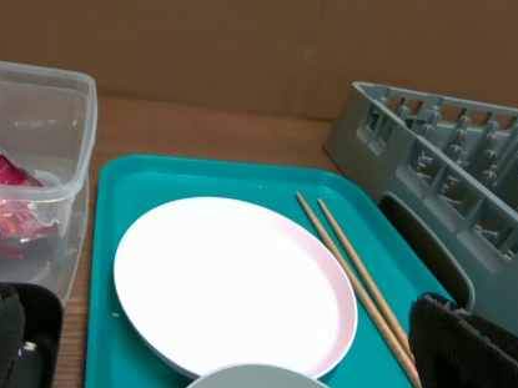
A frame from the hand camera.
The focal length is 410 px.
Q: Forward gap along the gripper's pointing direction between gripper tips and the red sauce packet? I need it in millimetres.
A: 116 millimetres
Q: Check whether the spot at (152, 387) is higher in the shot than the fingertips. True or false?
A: False
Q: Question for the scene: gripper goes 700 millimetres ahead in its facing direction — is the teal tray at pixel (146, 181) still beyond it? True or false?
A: False
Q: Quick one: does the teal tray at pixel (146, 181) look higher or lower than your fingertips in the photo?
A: Higher
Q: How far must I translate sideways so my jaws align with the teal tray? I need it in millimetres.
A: Left: 75 millimetres
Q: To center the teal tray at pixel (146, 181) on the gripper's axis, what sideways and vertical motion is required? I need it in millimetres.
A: Left: 75 millimetres, down: 129 millimetres
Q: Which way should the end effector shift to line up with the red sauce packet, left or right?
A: Left
